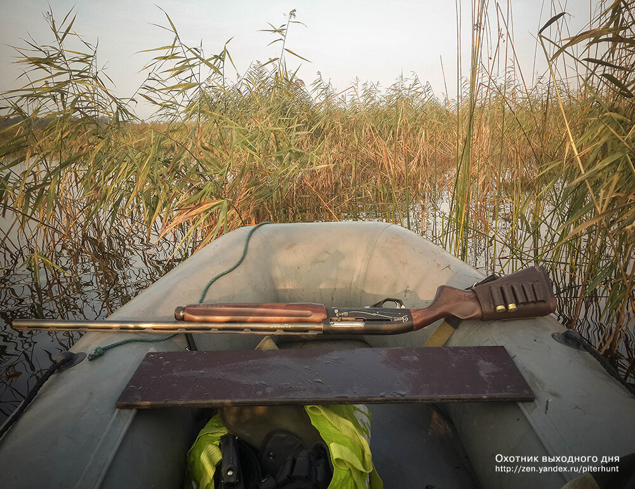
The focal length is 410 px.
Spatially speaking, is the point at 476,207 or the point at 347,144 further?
the point at 347,144

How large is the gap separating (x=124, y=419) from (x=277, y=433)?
1.26 feet

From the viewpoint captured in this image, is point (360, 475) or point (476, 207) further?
point (476, 207)

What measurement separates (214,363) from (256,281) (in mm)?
720

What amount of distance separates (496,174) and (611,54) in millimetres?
974

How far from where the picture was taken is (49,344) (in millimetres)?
2230

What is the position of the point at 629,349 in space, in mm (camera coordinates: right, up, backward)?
(1463, -493, -1930)

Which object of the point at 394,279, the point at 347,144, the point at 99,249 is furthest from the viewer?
the point at 347,144

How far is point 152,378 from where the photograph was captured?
42.6 inches

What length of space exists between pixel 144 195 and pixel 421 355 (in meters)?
2.00

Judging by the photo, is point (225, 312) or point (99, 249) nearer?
point (225, 312)

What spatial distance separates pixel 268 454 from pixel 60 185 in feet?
7.15

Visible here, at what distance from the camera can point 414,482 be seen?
118 centimetres

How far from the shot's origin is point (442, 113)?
201 inches

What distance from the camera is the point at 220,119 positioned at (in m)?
2.86

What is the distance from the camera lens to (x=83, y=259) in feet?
10.3

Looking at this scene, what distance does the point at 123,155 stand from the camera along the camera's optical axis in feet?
8.20

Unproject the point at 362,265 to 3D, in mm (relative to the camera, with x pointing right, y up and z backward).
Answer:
(218, -102, -1976)

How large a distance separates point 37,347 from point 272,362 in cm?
175

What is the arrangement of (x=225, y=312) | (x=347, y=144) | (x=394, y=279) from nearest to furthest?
(x=225, y=312)
(x=394, y=279)
(x=347, y=144)

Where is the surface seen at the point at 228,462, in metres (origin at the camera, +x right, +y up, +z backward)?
(-0.21, -0.52, -0.98)

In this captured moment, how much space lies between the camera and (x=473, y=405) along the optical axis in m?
1.14

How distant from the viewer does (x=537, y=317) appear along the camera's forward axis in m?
1.29
